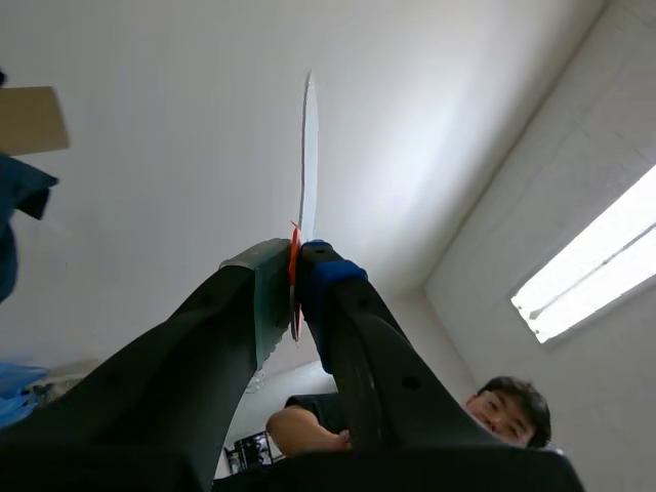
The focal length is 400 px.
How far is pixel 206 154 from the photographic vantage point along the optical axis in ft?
3.76

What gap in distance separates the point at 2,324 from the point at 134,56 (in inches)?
43.94

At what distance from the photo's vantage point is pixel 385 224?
1.86 meters

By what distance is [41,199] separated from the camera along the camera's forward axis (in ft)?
1.93

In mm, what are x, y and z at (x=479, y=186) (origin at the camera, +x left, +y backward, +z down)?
(-676, -1870, -271)

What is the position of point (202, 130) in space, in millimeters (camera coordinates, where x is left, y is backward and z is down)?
(356, -1079, -306)

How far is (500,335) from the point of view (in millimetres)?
2054

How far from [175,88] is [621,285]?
1.53 metres

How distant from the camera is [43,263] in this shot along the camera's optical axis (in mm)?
1232

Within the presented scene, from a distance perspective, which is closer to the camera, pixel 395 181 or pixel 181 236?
pixel 181 236

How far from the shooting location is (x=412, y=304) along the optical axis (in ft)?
8.71

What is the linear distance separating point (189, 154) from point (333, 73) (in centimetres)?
46.0

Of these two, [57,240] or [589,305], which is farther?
[589,305]

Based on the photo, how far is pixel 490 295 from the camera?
2057 millimetres

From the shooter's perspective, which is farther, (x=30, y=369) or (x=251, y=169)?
(x=30, y=369)

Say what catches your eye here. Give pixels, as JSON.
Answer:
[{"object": "person", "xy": [492, 410]}, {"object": "white paddle", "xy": [308, 155]}]

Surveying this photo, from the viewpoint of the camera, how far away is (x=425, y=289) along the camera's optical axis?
2661 mm

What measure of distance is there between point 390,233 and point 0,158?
160.7cm
